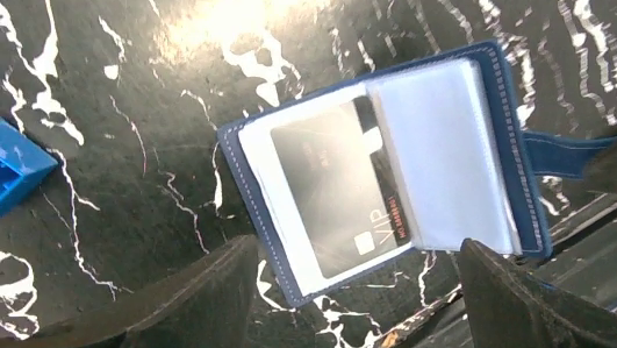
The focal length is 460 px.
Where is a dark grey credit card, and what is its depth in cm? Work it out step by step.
Location: (334, 161)
Opposite edges: (318, 113), (373, 258)
Apparent size = sqrt((373 - 318)**2 + (258 - 113)**2) = 155 px
True size ~ 8.4 cm
Depth = focal length * true size / apparent size = 460 * 8.4 / 155 = 24.9 cm
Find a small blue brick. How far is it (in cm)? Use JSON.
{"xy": [27, 164], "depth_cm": 17.8}
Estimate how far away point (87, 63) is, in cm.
20.4
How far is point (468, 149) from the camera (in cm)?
20.2
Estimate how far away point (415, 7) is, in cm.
24.1
